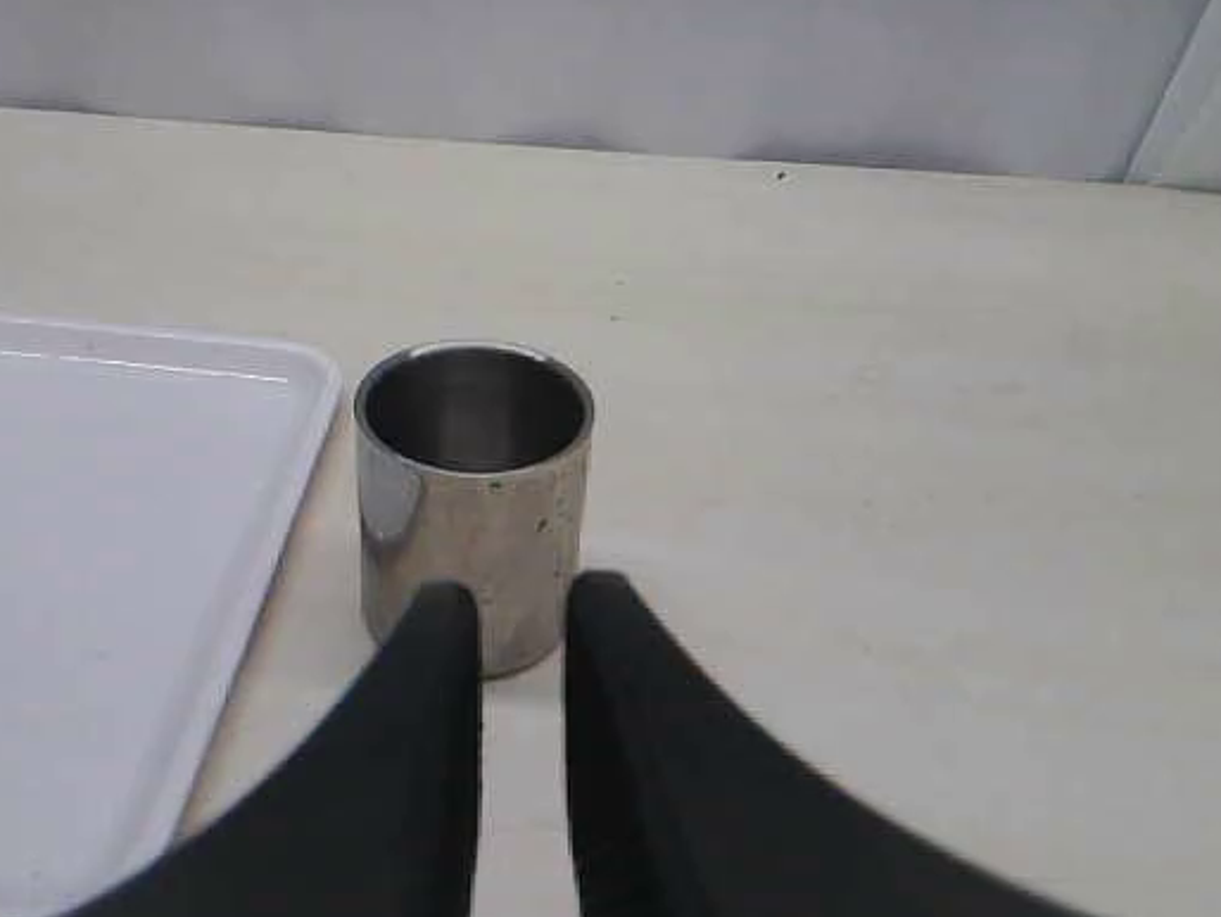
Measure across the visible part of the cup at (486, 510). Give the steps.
True span ≈ 6.5 cm
Endpoints: (359, 510), (583, 510)
Span in the image = 583 − 359 = 224 px
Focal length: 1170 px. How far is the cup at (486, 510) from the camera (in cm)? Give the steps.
Distance = focal length × true span / span in the image = 1170 × 6.5 / 224 = 34.0 cm
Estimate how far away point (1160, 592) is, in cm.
40.3
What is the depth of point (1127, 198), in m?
0.666
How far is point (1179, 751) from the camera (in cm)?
34.7
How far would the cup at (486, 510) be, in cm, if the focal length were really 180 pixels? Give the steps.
Distance = focal length × true span / span in the image = 180 × 6.5 / 224 = 5.2 cm
